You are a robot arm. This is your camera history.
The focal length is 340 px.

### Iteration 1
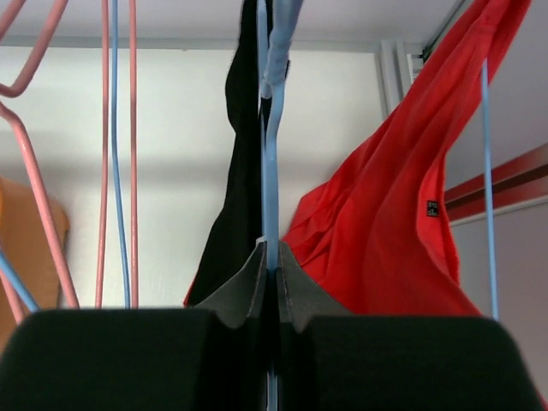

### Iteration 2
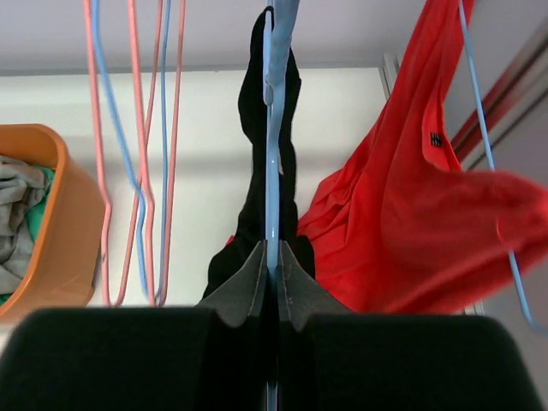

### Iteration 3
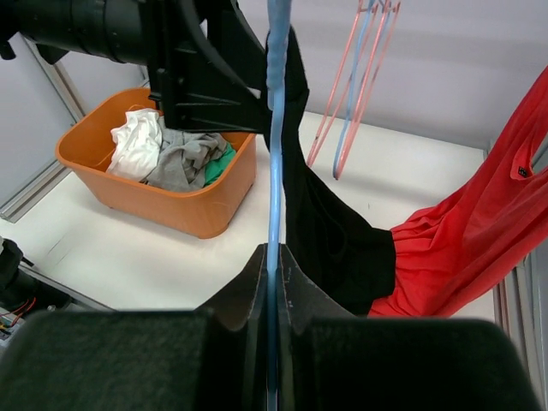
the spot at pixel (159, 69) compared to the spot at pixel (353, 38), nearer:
spot at pixel (159, 69)
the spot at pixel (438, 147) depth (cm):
85.5
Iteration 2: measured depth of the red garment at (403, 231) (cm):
38.0
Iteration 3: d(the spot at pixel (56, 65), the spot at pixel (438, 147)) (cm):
94.1
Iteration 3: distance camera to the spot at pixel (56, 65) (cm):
75.6
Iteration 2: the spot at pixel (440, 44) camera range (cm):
34.1
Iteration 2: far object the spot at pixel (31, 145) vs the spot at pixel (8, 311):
spot at pixel (31, 145)
